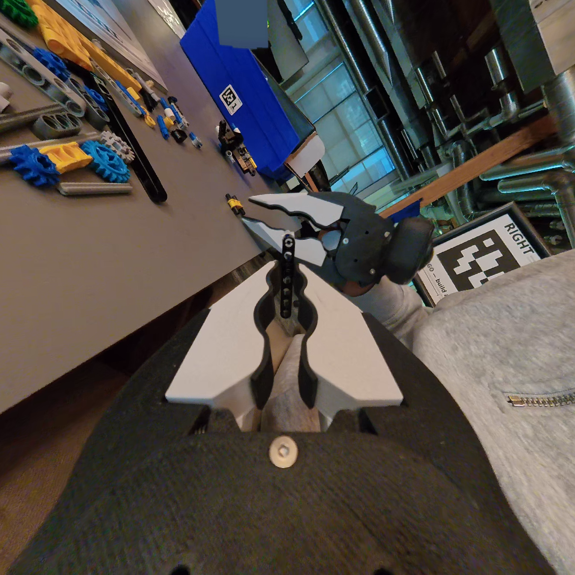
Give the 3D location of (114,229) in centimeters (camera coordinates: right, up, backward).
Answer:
(-8.2, 2.7, -11.4)

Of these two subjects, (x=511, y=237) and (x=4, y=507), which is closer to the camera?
(x=4, y=507)

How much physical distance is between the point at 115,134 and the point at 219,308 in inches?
5.42

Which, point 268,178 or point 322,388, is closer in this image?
point 322,388

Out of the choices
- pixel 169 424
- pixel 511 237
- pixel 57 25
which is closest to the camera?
pixel 169 424

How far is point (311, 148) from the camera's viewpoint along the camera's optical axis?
0.514 m

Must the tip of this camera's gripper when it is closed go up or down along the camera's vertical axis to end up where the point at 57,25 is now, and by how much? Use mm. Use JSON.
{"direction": "up", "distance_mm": 137}

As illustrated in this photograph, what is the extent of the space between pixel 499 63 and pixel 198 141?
3.260 meters

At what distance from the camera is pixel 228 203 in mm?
262

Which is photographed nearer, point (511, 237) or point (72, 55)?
point (72, 55)

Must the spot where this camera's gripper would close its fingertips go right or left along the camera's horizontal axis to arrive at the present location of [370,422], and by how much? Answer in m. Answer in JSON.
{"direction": "right", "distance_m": 0.021}

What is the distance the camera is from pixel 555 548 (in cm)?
11.0

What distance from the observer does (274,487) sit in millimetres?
45

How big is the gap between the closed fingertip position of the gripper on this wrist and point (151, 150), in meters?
0.135

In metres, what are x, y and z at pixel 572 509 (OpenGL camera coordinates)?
(0.139, -0.109, -0.118)

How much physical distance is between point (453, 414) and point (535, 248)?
2.691 ft

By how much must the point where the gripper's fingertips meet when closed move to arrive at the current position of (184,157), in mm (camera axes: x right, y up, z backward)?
(-95, 105, -69)

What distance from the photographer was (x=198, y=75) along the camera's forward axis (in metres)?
0.460

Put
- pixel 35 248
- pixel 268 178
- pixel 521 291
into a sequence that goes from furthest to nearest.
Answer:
1. pixel 268 178
2. pixel 521 291
3. pixel 35 248

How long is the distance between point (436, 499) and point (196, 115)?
0.412 m

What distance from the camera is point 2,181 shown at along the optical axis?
8.3cm

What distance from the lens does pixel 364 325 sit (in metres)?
0.088

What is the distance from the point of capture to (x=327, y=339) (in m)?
0.082

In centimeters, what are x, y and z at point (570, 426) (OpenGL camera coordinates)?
(16.8, -8.3, -14.3)

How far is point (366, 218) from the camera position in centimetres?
24.5

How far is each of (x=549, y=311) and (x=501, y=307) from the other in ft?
0.105

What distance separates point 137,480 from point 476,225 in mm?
866
